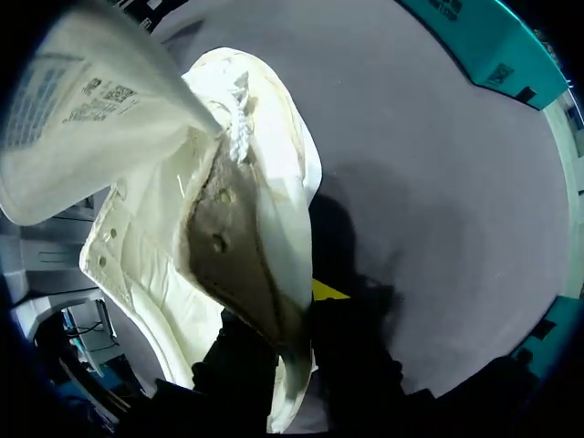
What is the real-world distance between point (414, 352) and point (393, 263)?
0.324 feet

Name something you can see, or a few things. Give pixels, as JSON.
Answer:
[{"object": "shoe", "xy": [229, 229]}]

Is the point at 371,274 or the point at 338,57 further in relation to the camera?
the point at 338,57

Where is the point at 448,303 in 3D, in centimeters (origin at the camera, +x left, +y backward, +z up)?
(-13.6, -11.7, -8.4)

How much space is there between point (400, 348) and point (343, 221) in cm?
12.9

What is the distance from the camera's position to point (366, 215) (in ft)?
0.452

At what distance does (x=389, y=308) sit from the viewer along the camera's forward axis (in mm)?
127

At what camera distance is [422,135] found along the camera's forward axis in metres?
0.136

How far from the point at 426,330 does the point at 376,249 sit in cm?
9.8

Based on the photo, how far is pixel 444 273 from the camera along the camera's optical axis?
0.121m

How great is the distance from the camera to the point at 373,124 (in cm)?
14.3

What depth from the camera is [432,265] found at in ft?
0.409

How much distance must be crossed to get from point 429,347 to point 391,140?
194mm

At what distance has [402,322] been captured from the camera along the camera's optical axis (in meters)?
0.123

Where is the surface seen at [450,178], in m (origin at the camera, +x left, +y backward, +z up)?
(-0.135, -0.128, 0.027)

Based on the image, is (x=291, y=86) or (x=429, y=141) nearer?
(x=429, y=141)

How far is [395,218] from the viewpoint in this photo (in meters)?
0.134
